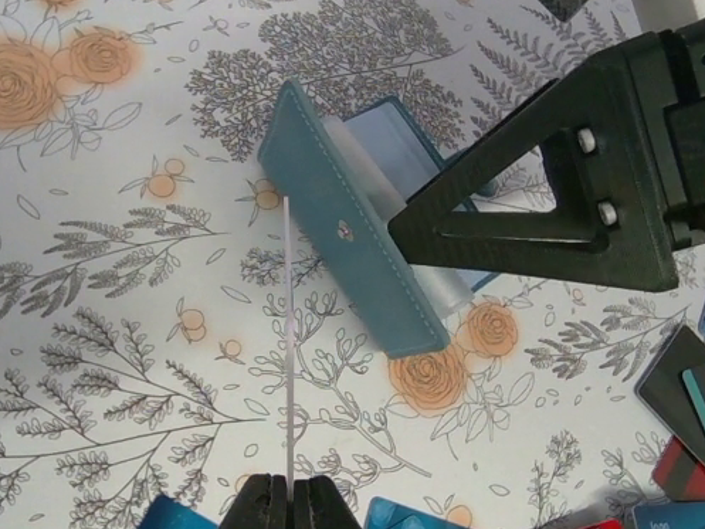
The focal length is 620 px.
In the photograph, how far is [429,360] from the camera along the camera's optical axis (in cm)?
28.2

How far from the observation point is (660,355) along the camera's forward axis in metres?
0.33

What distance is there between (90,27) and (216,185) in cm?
9.4

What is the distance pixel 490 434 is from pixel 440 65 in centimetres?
19.3

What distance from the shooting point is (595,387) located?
31.2cm

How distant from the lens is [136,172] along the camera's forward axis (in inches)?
10.14

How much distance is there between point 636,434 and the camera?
1.024ft

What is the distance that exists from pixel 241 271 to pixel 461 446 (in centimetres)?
12.3

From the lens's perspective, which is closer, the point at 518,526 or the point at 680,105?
the point at 680,105

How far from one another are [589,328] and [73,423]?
24.7cm

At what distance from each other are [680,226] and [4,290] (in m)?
0.23

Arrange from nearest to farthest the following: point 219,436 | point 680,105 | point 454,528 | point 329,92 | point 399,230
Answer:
1. point 680,105
2. point 399,230
3. point 219,436
4. point 454,528
5. point 329,92

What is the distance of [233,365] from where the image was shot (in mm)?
247

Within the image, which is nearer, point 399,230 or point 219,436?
point 399,230

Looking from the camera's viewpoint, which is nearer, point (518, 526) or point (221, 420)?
point (221, 420)

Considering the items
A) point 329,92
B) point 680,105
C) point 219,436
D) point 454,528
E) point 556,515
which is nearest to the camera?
point 680,105

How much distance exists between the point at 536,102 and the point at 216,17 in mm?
184

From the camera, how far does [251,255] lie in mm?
265

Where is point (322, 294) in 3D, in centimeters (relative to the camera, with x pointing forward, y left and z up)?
(27.3, 1.4, -1.3)

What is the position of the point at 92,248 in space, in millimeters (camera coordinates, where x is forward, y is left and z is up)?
(240, 106, 7)

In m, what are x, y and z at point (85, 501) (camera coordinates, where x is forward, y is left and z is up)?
(0.210, 0.097, -0.086)

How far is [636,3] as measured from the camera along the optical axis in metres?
0.21

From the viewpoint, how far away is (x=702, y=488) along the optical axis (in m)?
0.32
